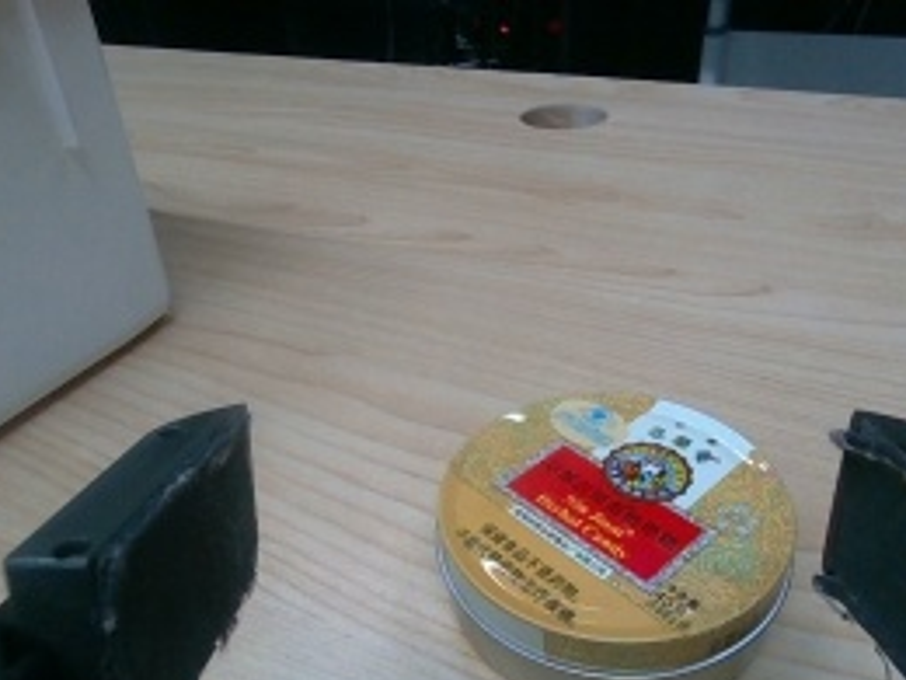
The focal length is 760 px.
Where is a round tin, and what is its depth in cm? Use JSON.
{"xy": [618, 514], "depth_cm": 15.0}
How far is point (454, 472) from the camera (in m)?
0.162
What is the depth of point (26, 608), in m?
0.062
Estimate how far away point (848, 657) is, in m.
0.149
